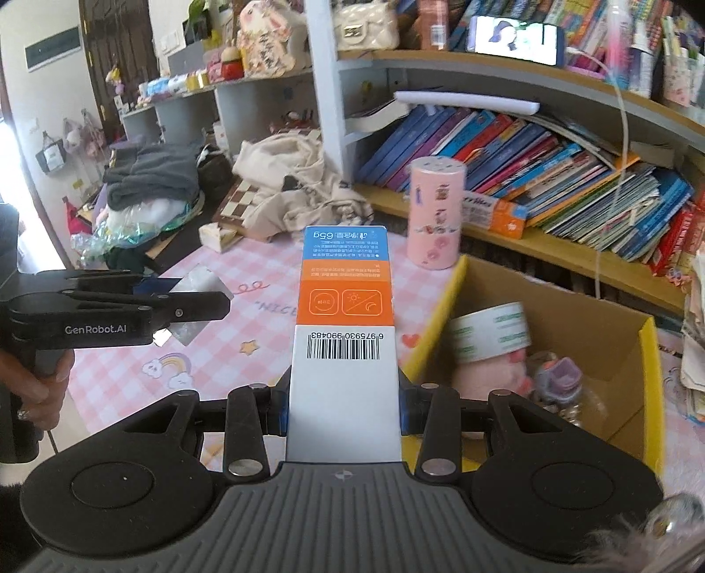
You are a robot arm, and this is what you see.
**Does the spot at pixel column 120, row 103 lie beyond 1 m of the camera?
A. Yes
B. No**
A

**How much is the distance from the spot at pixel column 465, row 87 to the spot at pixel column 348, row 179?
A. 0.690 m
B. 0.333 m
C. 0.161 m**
B

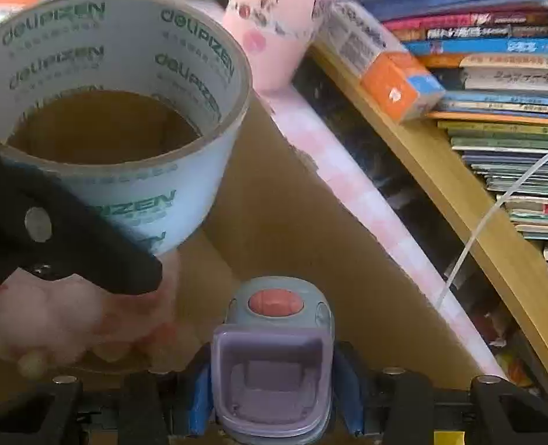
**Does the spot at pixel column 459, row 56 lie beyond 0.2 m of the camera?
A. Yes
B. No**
A

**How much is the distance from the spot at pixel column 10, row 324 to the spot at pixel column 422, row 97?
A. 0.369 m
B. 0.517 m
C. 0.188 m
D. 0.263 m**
A

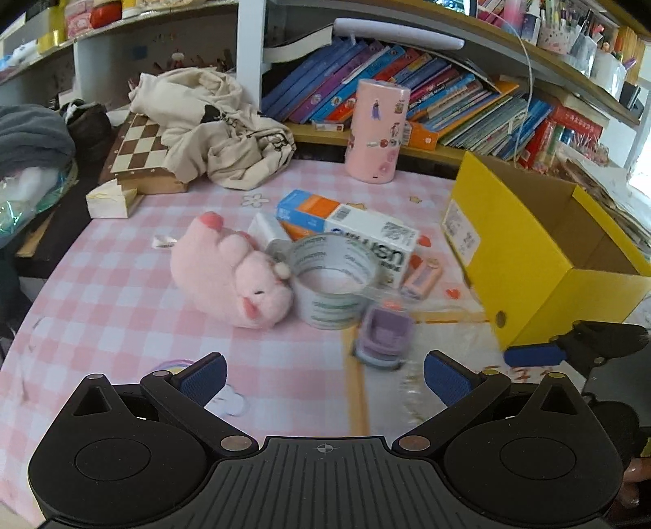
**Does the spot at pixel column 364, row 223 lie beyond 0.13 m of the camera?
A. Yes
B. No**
A

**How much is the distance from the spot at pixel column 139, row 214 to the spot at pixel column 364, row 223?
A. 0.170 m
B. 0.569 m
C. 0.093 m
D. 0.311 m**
D

